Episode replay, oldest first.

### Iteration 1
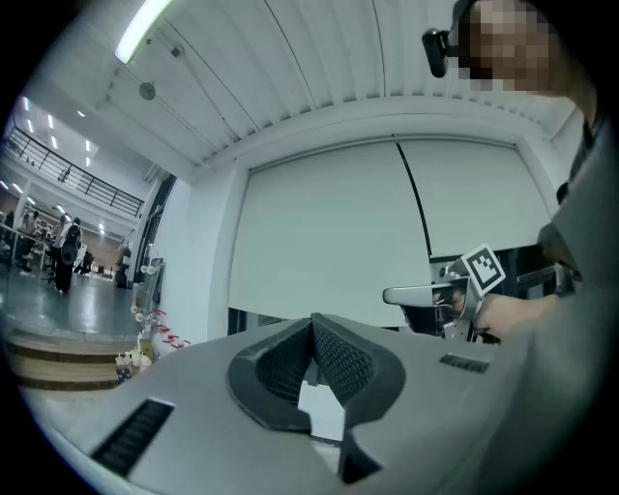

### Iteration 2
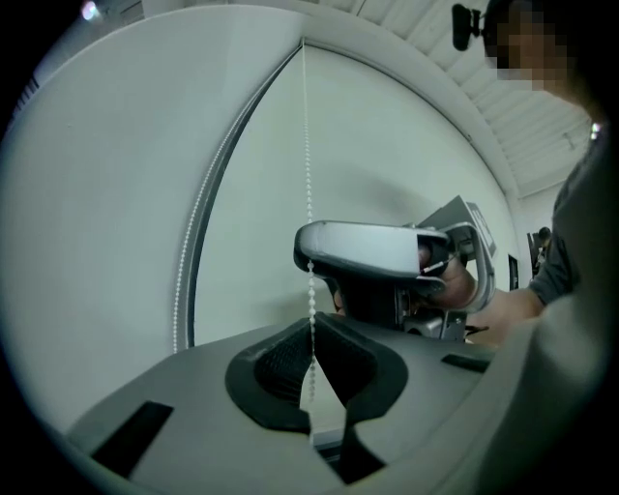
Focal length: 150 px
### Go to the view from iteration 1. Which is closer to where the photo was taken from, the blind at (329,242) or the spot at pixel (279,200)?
the blind at (329,242)


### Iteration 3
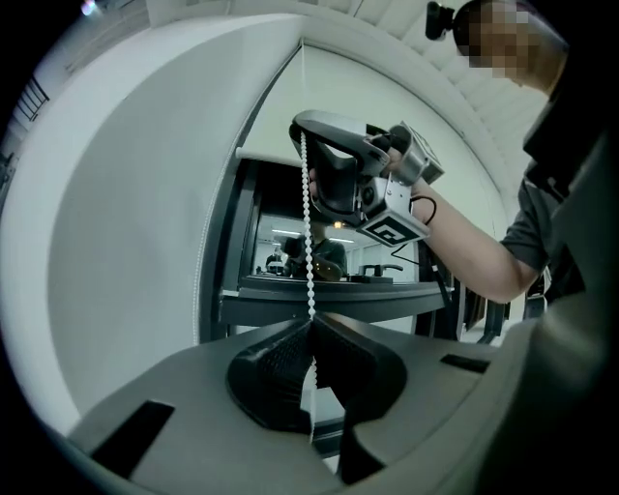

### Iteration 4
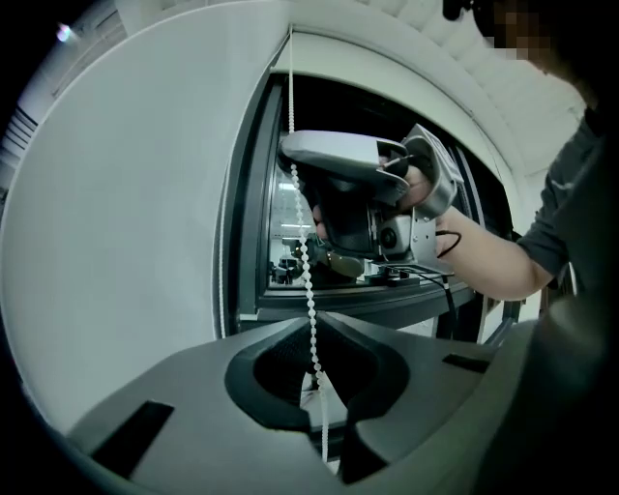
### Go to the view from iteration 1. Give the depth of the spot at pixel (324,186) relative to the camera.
120.4 cm

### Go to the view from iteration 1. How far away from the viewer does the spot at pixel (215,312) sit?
112.1 cm

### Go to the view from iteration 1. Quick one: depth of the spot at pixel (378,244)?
92.1 cm

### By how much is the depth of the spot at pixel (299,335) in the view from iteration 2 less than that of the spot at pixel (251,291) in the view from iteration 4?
16.8 cm

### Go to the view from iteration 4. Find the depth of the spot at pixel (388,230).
11.3 cm

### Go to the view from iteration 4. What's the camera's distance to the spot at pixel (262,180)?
28.2 cm

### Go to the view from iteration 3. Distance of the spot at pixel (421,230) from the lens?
11.4 cm

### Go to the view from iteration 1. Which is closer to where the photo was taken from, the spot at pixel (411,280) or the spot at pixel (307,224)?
the spot at pixel (411,280)

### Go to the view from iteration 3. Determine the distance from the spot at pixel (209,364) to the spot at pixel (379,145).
19.8 cm

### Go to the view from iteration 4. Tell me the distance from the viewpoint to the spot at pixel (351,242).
13.3 cm

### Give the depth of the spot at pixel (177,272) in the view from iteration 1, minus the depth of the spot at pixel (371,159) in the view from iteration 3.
129.2 cm

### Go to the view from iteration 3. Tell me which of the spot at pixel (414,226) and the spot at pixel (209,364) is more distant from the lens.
the spot at pixel (414,226)

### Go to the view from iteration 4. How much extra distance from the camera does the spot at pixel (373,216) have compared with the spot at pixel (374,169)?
3.6 cm

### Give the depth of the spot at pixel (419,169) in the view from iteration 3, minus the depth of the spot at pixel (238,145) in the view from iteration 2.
-9.6 cm

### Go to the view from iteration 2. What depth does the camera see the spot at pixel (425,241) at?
8.0 cm

